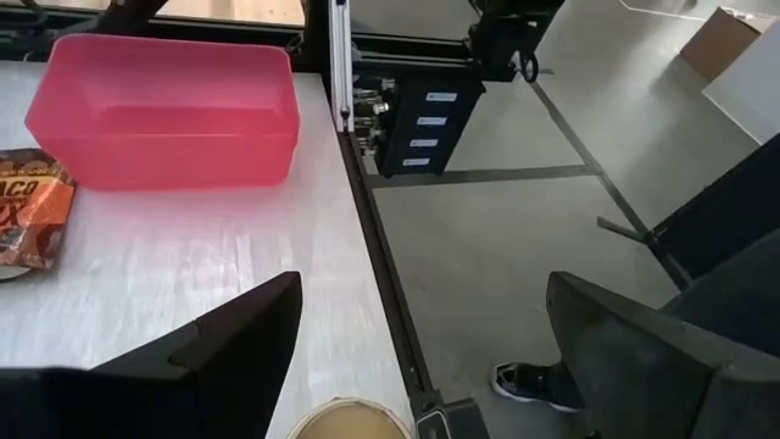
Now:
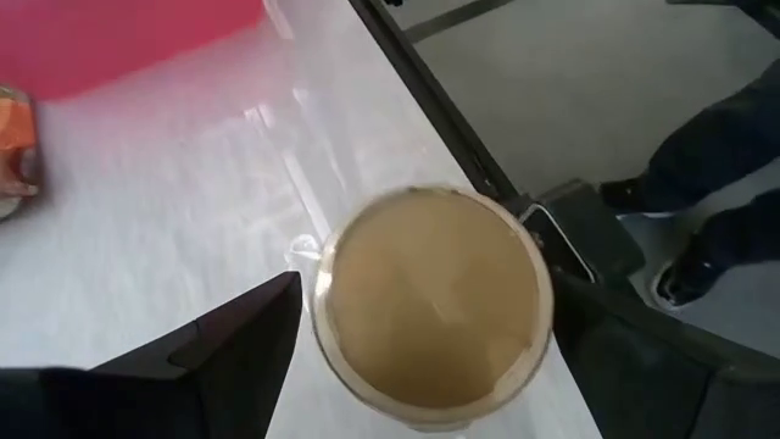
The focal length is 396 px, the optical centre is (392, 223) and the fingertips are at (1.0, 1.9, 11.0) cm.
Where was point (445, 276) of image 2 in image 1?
out of view
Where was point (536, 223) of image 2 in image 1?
[435, 423]
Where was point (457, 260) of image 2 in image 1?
out of view
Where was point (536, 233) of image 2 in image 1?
[433, 430]
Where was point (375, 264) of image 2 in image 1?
out of view
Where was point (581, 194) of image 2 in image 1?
[472, 413]
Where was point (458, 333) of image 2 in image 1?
out of view
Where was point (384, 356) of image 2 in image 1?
out of view
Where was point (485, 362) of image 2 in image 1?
out of view
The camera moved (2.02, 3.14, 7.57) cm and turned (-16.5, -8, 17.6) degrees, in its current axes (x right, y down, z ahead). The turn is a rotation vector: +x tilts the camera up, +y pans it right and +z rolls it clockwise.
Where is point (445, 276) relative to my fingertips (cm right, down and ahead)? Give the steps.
In image 1: out of view, so can't triangulate
Estimated depth ≈ 10.0 cm
Right of the camera = (x - centre x) · depth / focal length = (445 - 392) · 10.0 / 396 = 1.3 cm
Down from the camera = (y - centre y) · depth / focal length = (276 - 223) · 10.0 / 396 = 1.3 cm
From the fingertips = (right, down, depth) - fingertips = (1.3, 1.3, 10.0) - (1.0, 1.9, 11.0) = (0.3, -0.6, -1.0) cm
Between the fingers? yes
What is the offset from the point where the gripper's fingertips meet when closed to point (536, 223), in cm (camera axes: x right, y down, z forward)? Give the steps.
In image 1: (435, 423)
Lens distortion: small
Without the rotation = (435, 423) rotated by (16.5, 8, -17.6) degrees = (524, 272)
Disparity in y = 272 - 223 = 49 px
Pixels from centre = 272 - 223 = 49 px
Depth = (focal length · move down - pixels from centre · move ahead) / disparity = (396 · 3.14 - 49 · 7.57) / 49 = (1243.44 - 370.93) / 49 = 872.51 / 49 = 17.8 cm
Right of the camera = (x - centre x) · depth / focal length = (536 - 392) · 17.8 / 396 = 6.5 cm
Down from the camera = (y - centre y) · depth / focal length = (223 - 223) · 17.8 / 396 = 0.0 cm
From the fingertips = (right, down, depth) - fingertips = (6.5, 0.0, 17.8) - (1.0, 1.9, 11.0) = (5.5, -1.9, 6.8) cm
Between the fingers? no
